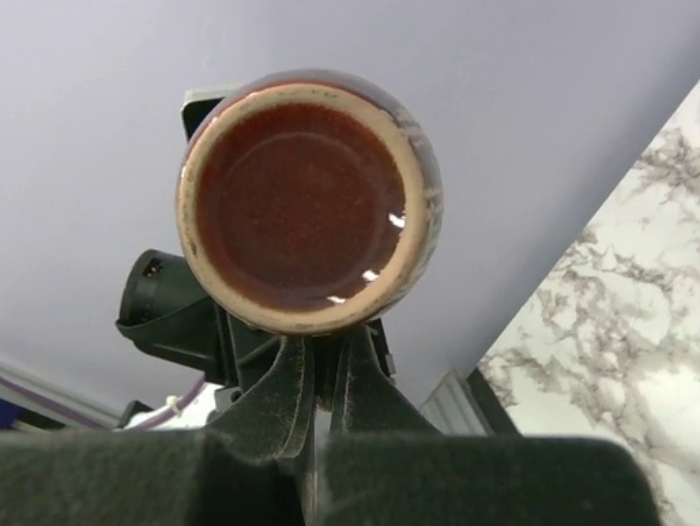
- pixel x=673, y=116 camera depth: 65.5 centimetres
- pixel x=425, y=357 z-depth: 78.5 centimetres
- distance from camera to pixel x=135, y=100: 61.3 centimetres
